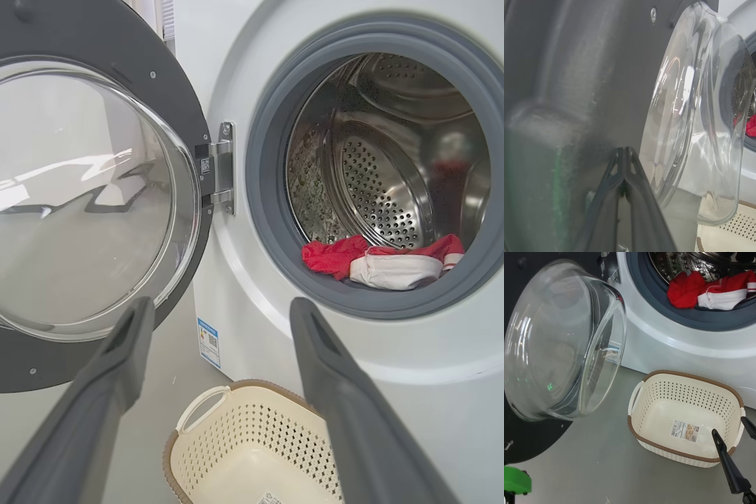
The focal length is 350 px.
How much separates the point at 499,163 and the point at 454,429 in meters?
0.29

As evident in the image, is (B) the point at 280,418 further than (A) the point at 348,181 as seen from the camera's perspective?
No

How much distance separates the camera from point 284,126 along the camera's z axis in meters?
0.49

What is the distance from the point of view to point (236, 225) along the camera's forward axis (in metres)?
0.56

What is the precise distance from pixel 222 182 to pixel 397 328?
31.3cm

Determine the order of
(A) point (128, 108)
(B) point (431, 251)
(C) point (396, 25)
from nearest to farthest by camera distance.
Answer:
(C) point (396, 25) < (A) point (128, 108) < (B) point (431, 251)

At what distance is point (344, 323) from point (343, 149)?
1.394 feet

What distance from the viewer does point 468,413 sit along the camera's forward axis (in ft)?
1.27

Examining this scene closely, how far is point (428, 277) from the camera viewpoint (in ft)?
1.52

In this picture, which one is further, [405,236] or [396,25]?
[405,236]

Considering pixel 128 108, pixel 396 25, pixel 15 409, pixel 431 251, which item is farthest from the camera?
pixel 15 409

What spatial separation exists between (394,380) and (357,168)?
475 mm

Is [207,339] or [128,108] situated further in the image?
[207,339]

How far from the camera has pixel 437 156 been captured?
67.4 centimetres

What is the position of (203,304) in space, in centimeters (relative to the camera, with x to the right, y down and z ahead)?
(-9.9, 10.4, 68.1)

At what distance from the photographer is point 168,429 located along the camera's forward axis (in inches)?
24.58

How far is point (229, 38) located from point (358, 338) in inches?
16.68

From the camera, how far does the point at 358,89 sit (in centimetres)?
67.5

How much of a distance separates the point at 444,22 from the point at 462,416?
390 mm

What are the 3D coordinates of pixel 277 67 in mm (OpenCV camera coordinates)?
(30, -225, 418)

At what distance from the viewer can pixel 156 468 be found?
55.6cm

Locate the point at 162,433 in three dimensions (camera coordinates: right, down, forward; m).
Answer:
(-0.167, 0.338, 0.619)

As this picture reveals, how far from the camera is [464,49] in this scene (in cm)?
29.6
